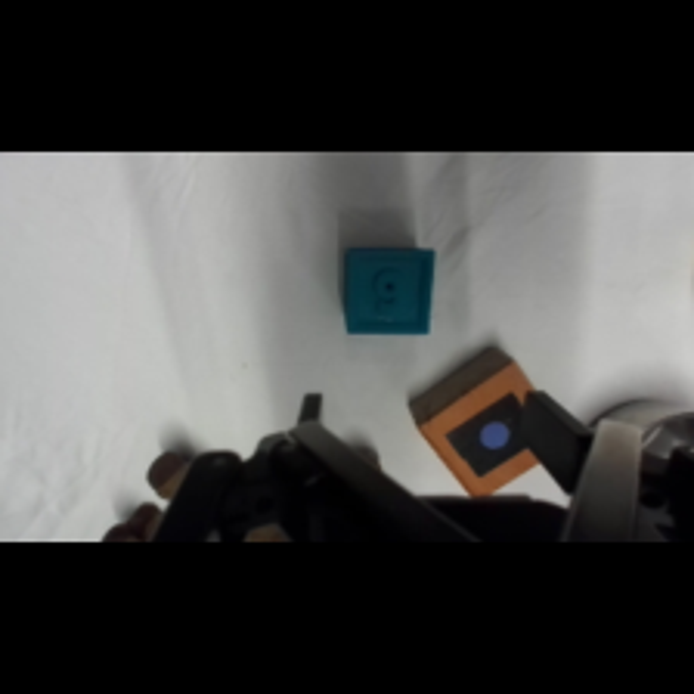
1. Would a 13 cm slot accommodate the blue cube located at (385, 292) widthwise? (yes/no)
Yes
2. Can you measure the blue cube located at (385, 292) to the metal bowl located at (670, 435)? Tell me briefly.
Around 28.6 cm, point to point.
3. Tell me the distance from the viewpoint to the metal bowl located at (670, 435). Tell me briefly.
Depth: 32.2 cm.
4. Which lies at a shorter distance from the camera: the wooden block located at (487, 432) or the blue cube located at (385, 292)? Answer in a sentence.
The closer one is the blue cube.
